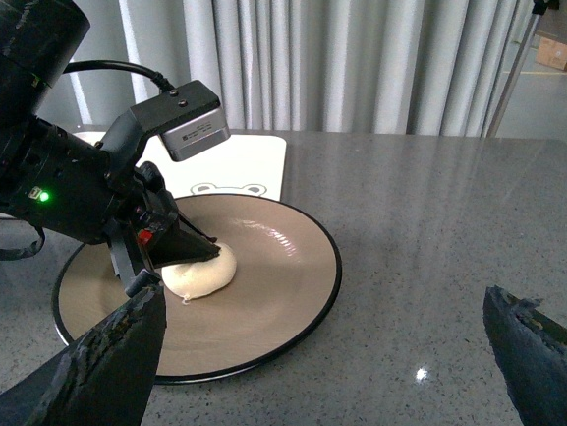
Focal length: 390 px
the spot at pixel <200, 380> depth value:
22.7 cm
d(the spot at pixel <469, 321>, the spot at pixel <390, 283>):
7.2 cm
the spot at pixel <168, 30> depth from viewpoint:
66.3 cm
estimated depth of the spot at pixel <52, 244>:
40.9 cm
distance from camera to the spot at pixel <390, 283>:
36.3 cm
